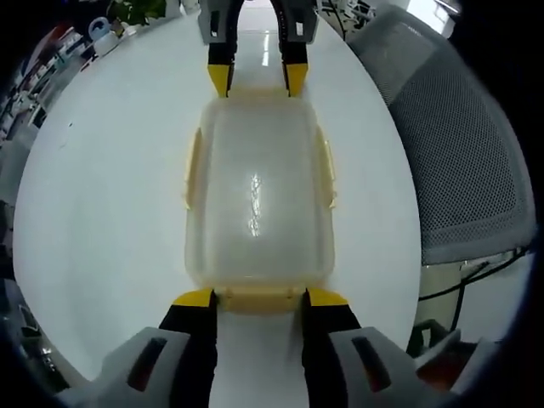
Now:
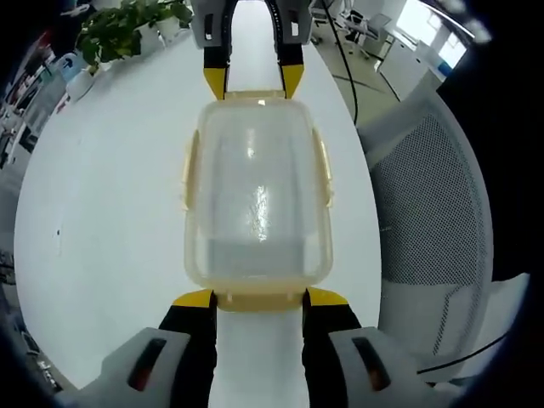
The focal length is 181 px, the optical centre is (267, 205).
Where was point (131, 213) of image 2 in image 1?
[152, 77]
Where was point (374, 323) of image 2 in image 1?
[404, 166]
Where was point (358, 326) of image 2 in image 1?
on the gripper
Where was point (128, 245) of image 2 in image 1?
[141, 94]
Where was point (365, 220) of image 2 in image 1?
[360, 77]
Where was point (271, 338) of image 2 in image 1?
[269, 142]
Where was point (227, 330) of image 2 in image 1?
[214, 132]
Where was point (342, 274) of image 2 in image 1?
[346, 99]
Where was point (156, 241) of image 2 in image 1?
[169, 83]
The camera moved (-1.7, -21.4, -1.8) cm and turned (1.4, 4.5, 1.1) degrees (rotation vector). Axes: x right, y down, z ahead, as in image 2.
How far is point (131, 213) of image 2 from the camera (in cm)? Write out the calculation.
Same point in image 1: (152, 77)
Lens distortion: too large to triangulate
Depth ≈ 20.2 cm
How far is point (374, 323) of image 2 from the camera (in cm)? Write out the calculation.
Same point in image 1: (404, 166)
Lens distortion: too large to triangulate
Depth ≈ 18.5 cm
